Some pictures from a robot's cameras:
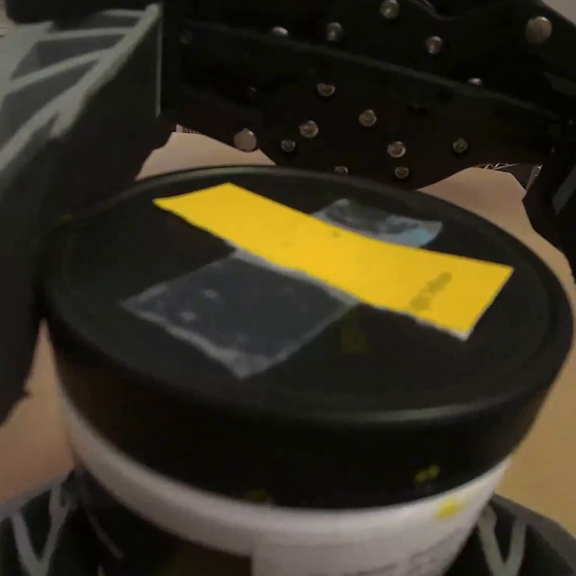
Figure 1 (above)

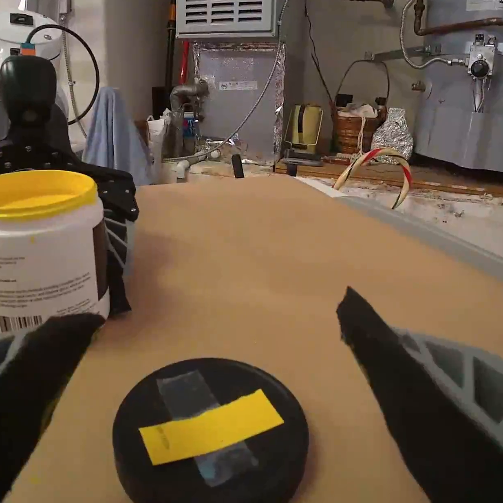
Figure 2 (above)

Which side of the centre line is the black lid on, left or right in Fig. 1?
Right.

